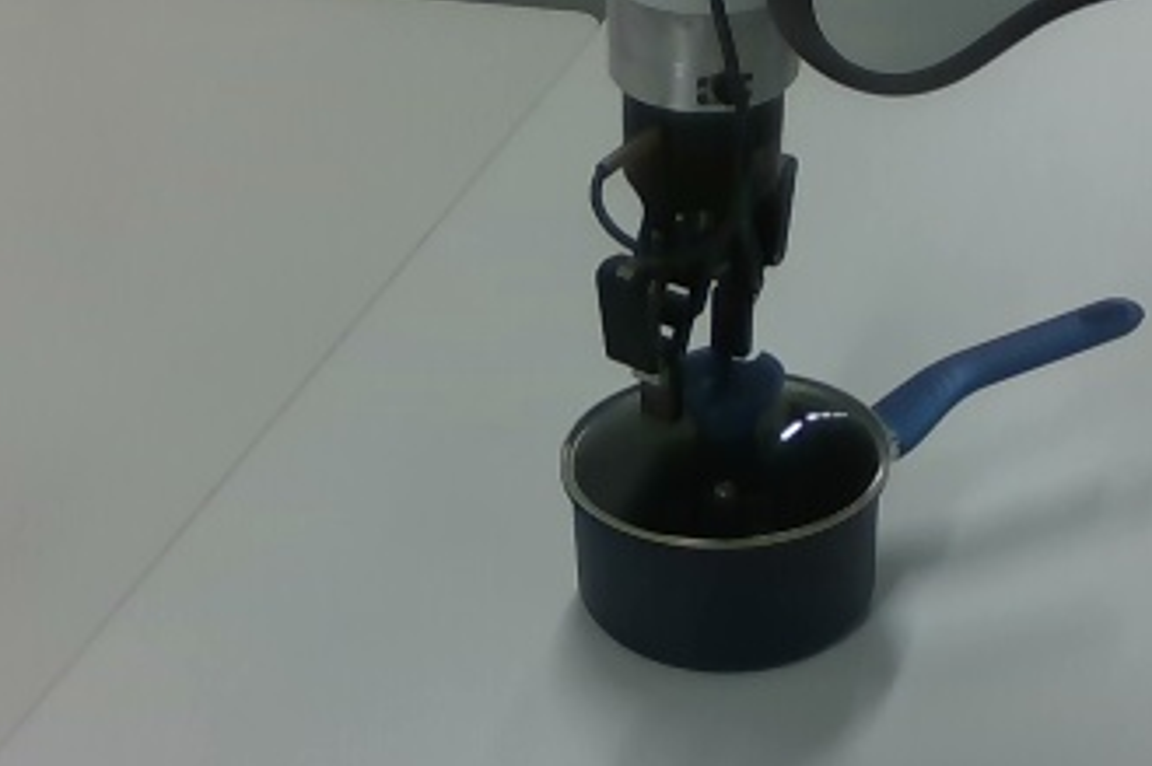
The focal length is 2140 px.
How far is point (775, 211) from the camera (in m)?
1.06
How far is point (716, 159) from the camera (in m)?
0.95
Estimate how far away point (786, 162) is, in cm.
104.6
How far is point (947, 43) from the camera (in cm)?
79.9
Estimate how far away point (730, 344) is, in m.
1.09
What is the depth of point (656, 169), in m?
0.96
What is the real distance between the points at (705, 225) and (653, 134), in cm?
6.1
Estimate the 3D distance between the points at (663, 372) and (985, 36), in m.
0.28
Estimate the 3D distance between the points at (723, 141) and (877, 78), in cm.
13.7
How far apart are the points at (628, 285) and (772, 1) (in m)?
0.14
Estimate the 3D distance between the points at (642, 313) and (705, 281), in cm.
4.6
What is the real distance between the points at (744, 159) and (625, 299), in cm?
8.3
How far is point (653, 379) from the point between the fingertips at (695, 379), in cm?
5.2
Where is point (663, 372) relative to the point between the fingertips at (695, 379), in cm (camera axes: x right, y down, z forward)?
-1.8, -0.1, -4.9
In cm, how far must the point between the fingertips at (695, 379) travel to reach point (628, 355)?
8.0
